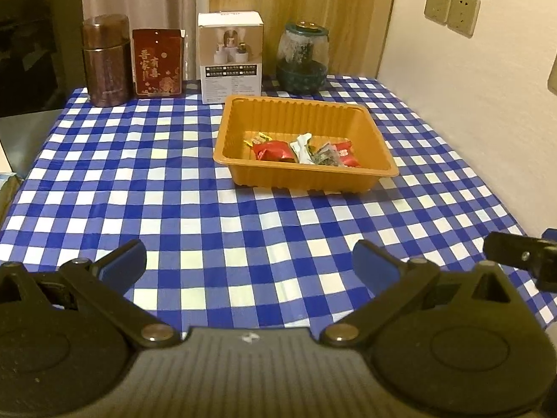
> Hey, how wide's the orange plastic tray at pixel [280, 118]? [centimeters] Answer in JSON.
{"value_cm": 27.2}
> Need depth of the red packet at pixel [158, 49] from the camera. [centimeters] Answer in JSON.
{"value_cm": 62.6}
> Camera distance of the orange plastic tray at pixel [280, 118]? [centimeters] Answer in JSON.
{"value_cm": 60.0}
